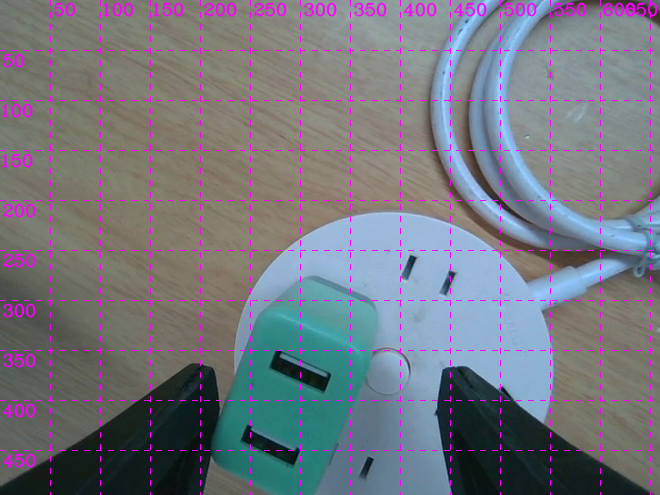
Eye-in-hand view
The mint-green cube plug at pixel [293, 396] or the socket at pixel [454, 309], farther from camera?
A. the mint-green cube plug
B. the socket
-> B
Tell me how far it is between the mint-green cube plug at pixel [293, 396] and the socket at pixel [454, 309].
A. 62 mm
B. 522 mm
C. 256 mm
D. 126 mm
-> A
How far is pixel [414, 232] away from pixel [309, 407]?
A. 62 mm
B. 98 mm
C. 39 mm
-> A
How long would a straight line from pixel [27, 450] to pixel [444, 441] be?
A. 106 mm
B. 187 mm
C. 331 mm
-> B
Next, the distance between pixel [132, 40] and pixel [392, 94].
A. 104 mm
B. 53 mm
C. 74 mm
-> A
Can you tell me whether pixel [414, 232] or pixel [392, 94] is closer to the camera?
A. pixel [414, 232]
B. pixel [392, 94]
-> A
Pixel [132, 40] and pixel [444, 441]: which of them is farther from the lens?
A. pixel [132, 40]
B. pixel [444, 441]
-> A
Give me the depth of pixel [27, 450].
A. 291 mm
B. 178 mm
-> B
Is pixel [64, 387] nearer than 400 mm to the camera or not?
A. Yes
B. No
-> A
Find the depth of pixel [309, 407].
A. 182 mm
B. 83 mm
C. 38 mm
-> B
